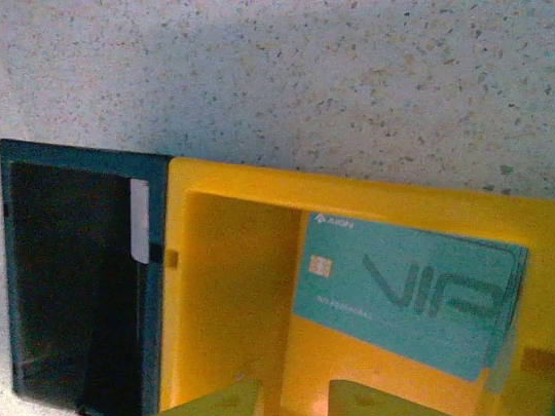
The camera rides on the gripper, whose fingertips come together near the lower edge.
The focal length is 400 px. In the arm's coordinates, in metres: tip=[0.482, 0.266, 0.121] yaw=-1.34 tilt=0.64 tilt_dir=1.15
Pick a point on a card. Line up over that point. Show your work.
Card: at (401, 297)
Going straight down, the gripper lands at: (403, 315)
Error right in the picture ~ -0.001 m
Error up in the picture ~ 0.008 m
Picture right, in the arm's axes = (cos(yaw), sin(yaw)) = (cos(-1.34), sin(-1.34)) = (0.229, -0.973)
Picture up, in the arm's axes = (-sin(yaw), cos(yaw)) = (0.973, 0.229)
Move = error right * picture right + error up * picture up = -0.001 * (0.229, -0.973) + 0.008 * (0.973, 0.229) = (0.008, 0.003) m
New position = tip + move = (0.482, 0.266) + (0.008, 0.003) = (0.490, 0.269) m
Distance to move = sqrt(0.008**2 + 0.003**2) = 0.009 m
Lined up before the move (within 0.02 m)? 0.009 < 0.02, so yes
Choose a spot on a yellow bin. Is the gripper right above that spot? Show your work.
Yellow bin: at (372, 191)
Going straight down, the gripper lands at: (403, 315)
Error right in the picture ~ 0.010 m (measured in the arm's xy plane; from this camera angle, the point appears left of the landing spot)
Error up in the picture ~ 0.048 m
Picture right, in the arm's axes = (cos(yaw), sin(yaw)) = (cos(-1.34), sin(-1.34)) = (0.229, -0.973)
Picture up, in the arm's axes = (-sin(yaw), cos(yaw)) = (0.973, 0.229)
Move = error right * picture right + error up * picture up = 0.010 * (0.229, -0.973) + 0.048 * (0.973, 0.229) = (0.049, 0.001) m
New position = tip + move = (0.482, 0.266) + (0.049, 0.001) = (0.531, 0.267) m
Distance to move = sqrt(0.049**2 + 0.001**2) = 0.049 m
Lined up (within 0.02 m)? 0.049 >= 0.02, so no
